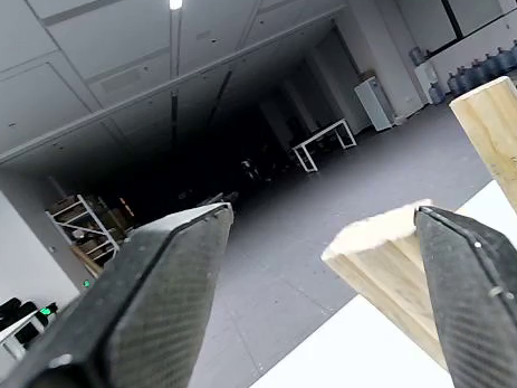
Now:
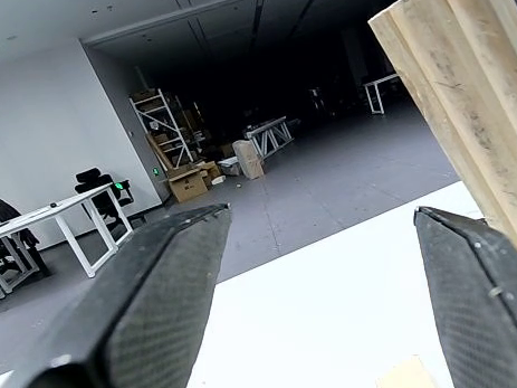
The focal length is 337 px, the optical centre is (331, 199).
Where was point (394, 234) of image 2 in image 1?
[365, 330]
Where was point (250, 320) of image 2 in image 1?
out of view
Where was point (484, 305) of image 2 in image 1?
on the gripper
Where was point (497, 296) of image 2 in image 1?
on the gripper
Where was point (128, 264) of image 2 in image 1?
on the gripper
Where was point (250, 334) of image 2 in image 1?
out of view
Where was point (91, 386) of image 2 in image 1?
on the gripper
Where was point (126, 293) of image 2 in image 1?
on the gripper
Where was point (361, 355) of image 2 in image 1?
out of view
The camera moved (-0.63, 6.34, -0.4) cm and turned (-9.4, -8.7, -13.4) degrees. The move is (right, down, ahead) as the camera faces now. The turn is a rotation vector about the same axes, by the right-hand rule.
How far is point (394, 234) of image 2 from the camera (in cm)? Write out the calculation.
In image 1: (365, 330)
Lens distortion: small
With the camera's turn undone = (365, 330) rotated by (9.4, 8.7, 13.4) degrees = (390, 282)
Shift in y = 282 - 234 = 48 px
Pixels from centre = 282 - 199 = 83 px
Depth = (focal length × move down - pixels from centre × move ahead) / shift = (337 × 6.34 - 83 × (-0.4)) / 48 = (2136.58 - (-33.2)) / 48 = 2169.78 / 48 = 45.2 cm
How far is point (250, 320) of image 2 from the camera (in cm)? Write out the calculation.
In image 1: out of view, so can't triangulate
Depth by eye ≈ 38.0 cm
